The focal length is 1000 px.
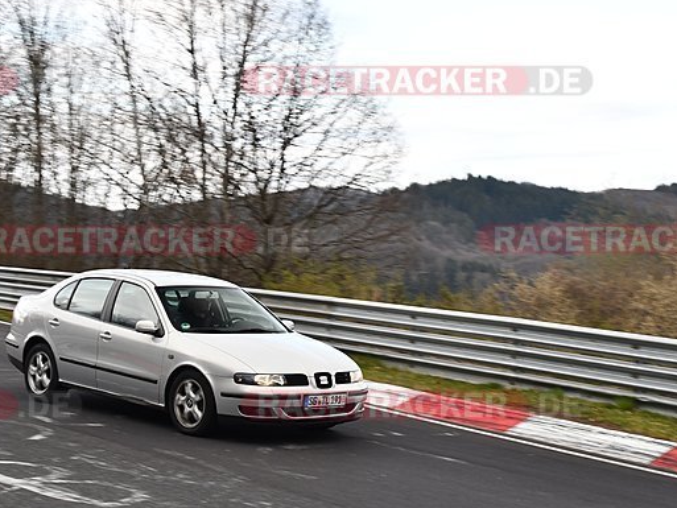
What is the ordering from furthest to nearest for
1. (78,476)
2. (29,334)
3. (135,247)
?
(135,247) → (29,334) → (78,476)

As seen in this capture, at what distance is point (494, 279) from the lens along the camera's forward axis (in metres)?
21.0

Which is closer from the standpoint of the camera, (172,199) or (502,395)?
(502,395)

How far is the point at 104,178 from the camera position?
22.9 metres

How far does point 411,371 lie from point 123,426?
17.0 feet

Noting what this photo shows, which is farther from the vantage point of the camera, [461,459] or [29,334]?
[29,334]

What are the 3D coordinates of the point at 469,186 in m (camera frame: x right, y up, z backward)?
(4.23, 2.18, -32.30)

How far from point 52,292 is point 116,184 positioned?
37.6 ft

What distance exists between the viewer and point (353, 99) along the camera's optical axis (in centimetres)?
1982

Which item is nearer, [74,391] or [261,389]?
[261,389]

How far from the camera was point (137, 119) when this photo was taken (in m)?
21.9

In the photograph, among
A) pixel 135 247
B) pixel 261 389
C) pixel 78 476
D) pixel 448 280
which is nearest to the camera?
pixel 78 476

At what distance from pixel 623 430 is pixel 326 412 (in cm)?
349

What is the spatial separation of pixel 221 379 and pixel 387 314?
5.38 metres

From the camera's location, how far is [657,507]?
7819 millimetres

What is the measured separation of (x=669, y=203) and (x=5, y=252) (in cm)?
1810

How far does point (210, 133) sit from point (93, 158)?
373 cm

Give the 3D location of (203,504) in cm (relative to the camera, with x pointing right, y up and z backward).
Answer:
(-95, -177, -712)

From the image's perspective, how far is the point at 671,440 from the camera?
33.9ft

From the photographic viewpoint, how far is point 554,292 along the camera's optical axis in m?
21.4

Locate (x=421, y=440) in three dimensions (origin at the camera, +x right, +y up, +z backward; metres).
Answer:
(0.84, -1.87, -10.03)

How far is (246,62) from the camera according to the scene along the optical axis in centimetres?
2076

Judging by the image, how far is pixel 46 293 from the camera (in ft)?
37.9
